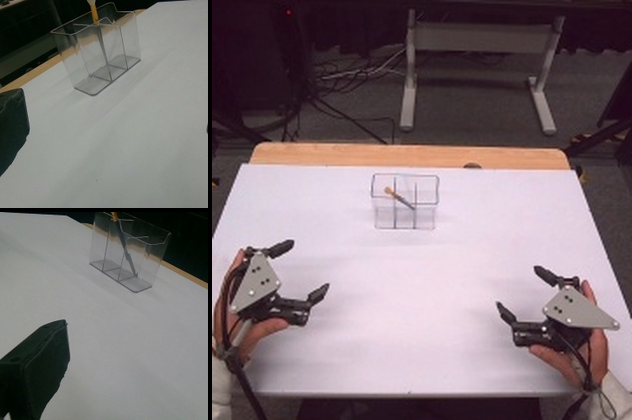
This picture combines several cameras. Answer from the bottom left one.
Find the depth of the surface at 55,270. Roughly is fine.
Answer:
34 centimeters
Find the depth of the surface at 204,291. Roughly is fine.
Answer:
39 centimeters
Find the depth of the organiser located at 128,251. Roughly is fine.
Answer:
30 centimeters
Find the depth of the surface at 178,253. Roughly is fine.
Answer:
169 centimeters
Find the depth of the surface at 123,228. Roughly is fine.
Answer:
33 centimeters
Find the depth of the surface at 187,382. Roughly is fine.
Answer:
19 centimeters
